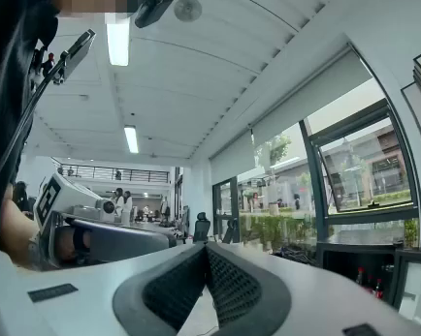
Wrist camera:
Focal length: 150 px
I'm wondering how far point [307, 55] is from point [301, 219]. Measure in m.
~1.800 m
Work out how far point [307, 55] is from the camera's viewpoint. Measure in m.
~1.121 m
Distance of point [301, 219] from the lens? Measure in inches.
~60.3 in
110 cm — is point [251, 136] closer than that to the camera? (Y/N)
N
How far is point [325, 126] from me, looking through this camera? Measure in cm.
~130.8 cm
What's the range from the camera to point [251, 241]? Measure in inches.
~89.6 in
